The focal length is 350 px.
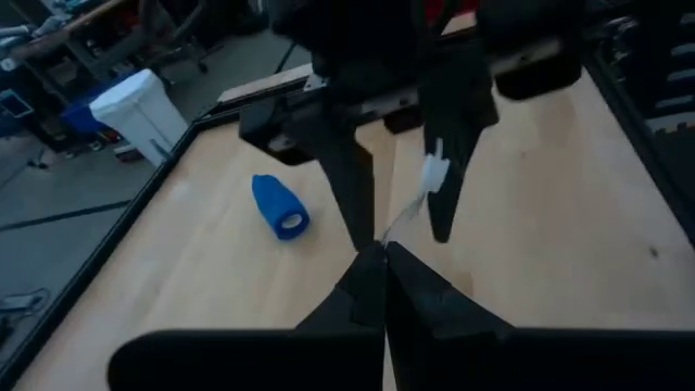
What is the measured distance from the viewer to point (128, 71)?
339.0cm

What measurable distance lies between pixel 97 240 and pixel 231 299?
2.331 m

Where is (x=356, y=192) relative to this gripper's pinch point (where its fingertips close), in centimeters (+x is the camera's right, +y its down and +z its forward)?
(-0.7, -2.2, 7.1)

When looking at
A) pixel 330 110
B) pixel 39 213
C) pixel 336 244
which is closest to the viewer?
pixel 330 110

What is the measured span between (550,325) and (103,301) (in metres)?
0.548

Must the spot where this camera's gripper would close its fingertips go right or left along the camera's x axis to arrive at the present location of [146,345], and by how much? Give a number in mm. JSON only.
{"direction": "left", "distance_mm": 31}

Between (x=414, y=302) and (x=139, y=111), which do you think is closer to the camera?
(x=414, y=302)

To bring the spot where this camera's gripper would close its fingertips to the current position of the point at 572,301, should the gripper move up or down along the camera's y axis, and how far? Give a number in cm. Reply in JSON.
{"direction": "down", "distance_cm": 6.1}

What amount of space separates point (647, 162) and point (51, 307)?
75.2 centimetres

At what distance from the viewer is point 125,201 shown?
7.978 feet

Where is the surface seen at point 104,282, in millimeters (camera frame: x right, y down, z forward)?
(-366, 126, 520)

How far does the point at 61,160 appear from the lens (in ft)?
11.889

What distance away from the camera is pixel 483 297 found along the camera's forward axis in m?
0.298

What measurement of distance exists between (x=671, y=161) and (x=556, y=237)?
0.416 feet

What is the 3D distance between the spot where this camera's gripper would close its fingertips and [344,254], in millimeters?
280

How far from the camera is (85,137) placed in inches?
131.20

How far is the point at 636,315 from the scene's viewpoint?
248 mm

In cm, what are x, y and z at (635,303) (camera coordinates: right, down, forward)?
(20.8, 7.6, 25.3)

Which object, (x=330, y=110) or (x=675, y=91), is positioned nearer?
(x=330, y=110)

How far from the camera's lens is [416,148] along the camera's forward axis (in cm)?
46.5

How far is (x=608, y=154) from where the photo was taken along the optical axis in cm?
34.8

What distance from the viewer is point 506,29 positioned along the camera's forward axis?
156 millimetres

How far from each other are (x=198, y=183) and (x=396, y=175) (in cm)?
37.6

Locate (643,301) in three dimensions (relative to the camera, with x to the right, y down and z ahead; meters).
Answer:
(0.213, 0.075, 0.253)

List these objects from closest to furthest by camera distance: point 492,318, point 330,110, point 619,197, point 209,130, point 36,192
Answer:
1. point 492,318
2. point 330,110
3. point 619,197
4. point 209,130
5. point 36,192

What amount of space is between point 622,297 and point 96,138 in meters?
4.082

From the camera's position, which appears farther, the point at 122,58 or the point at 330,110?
the point at 122,58
